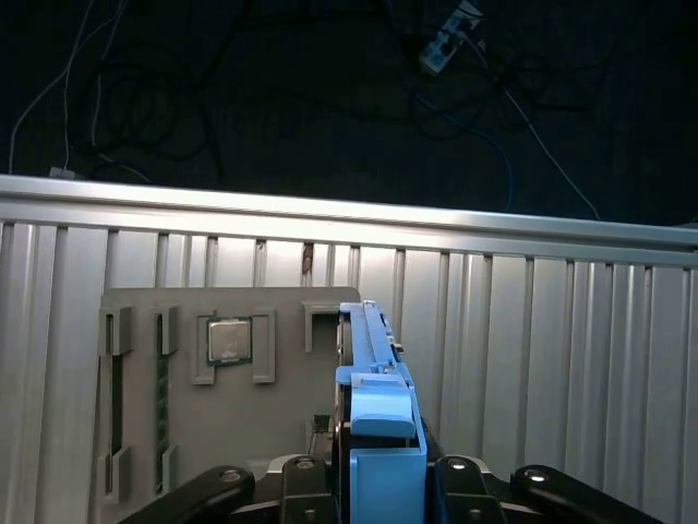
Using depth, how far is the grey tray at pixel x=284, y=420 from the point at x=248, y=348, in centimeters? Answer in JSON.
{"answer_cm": 6.7}

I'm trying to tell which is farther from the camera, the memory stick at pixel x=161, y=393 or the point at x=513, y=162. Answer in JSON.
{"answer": "point at x=513, y=162"}

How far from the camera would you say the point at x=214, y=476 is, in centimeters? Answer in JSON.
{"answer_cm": 10.1}

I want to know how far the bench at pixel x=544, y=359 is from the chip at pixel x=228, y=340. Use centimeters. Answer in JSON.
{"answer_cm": 27.9}

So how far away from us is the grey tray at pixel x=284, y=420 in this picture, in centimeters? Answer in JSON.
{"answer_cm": 35.3}

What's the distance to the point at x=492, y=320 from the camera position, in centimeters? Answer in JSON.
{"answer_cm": 38.5}

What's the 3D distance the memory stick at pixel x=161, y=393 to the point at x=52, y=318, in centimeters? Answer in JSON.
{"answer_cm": 10.8}

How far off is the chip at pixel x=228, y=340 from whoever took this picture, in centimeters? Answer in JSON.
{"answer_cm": 34.3}

